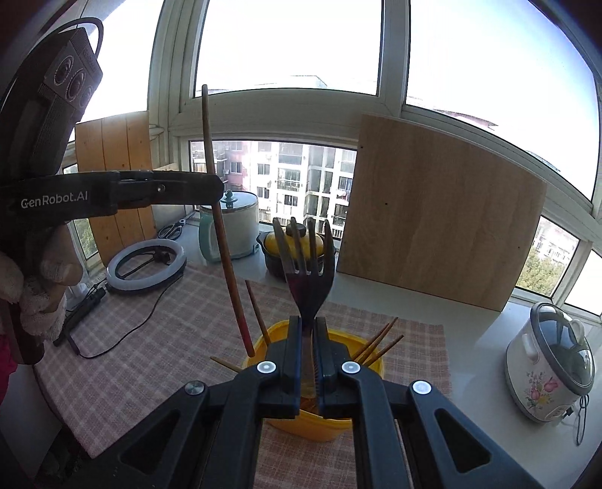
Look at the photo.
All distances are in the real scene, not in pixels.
distance the spot at [145, 404] to the spot at [382, 282] ... 60.9 cm
closest between the spot at [338, 170] and the spot at [145, 404] ... The spot at [145, 404]
the spot at [382, 282] distance to camera ... 59.9 cm
the spot at [364, 140] distance to camera ... 47.0 cm
